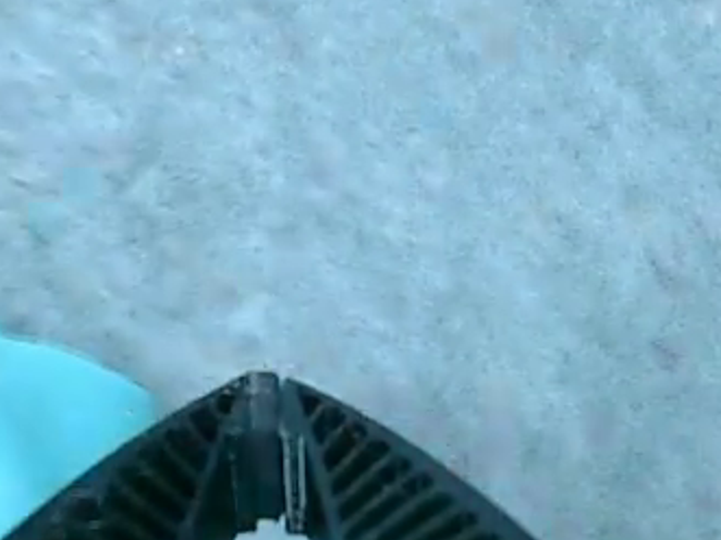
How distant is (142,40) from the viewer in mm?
177

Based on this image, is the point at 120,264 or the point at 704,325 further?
the point at 704,325

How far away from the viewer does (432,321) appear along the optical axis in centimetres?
18.3

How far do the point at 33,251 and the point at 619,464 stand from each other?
11.2cm

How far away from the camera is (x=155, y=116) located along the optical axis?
0.175 m

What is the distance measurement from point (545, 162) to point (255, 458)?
10.1 centimetres

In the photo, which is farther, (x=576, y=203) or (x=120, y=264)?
(x=576, y=203)

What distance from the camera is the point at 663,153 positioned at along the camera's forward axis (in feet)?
0.667

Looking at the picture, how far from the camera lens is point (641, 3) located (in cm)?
20.9

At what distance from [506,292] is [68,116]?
3.38 inches

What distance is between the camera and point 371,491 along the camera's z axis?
10.6 centimetres

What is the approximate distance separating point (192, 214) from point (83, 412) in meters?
0.047

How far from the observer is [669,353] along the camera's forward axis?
195 mm

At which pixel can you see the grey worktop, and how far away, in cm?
(515, 40), 19.9 cm

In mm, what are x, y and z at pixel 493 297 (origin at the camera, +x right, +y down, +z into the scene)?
(25, 5, 187)

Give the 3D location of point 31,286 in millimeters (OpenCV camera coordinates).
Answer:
(-55, 3, 164)

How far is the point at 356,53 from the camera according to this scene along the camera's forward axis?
0.619 feet

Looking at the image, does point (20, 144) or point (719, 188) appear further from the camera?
point (719, 188)
